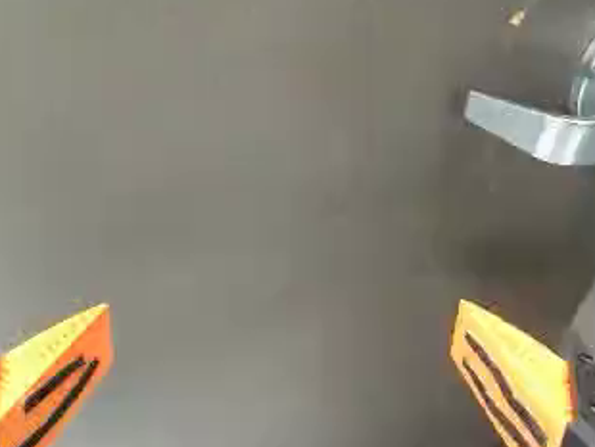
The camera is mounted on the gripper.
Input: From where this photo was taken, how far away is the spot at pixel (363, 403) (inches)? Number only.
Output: 15.5
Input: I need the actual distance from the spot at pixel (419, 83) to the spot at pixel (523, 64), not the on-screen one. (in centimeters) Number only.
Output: 5.4
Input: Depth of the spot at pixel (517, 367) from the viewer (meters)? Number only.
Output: 0.145
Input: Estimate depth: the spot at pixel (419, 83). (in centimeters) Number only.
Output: 22.1
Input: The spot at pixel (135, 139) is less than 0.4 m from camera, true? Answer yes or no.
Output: yes
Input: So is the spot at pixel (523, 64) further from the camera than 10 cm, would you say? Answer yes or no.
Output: yes
